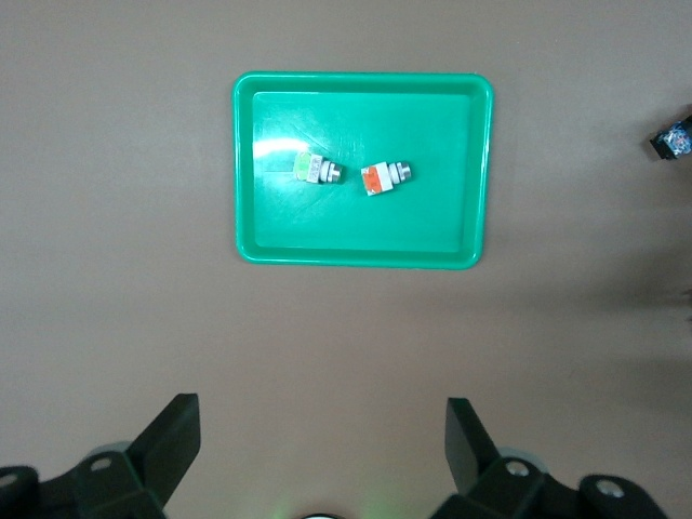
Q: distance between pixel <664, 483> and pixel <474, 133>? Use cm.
62 centimeters

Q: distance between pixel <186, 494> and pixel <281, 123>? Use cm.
61 centimeters

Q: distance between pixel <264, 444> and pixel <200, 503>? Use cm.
16 centimeters

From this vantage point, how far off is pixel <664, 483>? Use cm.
65 centimeters

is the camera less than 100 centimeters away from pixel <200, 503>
yes

